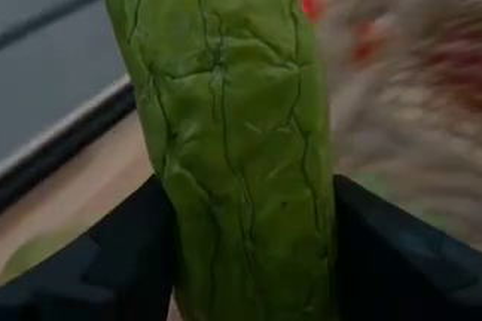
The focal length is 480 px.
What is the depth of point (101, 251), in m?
0.069
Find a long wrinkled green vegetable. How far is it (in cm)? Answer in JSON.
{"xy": [223, 69], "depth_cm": 8.2}
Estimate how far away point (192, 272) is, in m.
0.090
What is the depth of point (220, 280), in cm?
8.9
